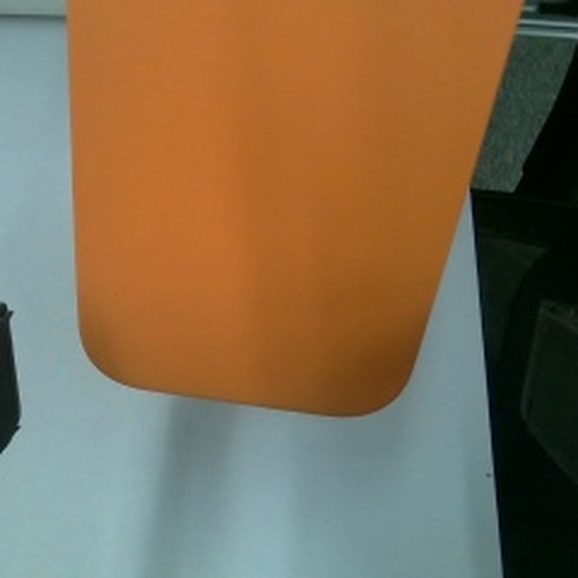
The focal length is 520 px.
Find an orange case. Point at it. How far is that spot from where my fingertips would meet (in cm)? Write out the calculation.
Where the fingertips would meet: pixel (259, 324), depth ≈ 11.4 cm
Orange case: pixel (280, 116), depth ≈ 8.5 cm
Forward = object depth - fingertip depth = 8.5 - 11.4 = -2.9 cm
Right of the fingertips ≈ 0.1 cm
Down from the fingertips ≈ -3.6 cm
Distance = √(forward² + right² + down²) = √((-2.9)² + 0.1² + (-3.6)²) = 4.6 cm
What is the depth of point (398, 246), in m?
0.09
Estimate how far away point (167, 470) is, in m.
0.17
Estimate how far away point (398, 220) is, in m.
0.09
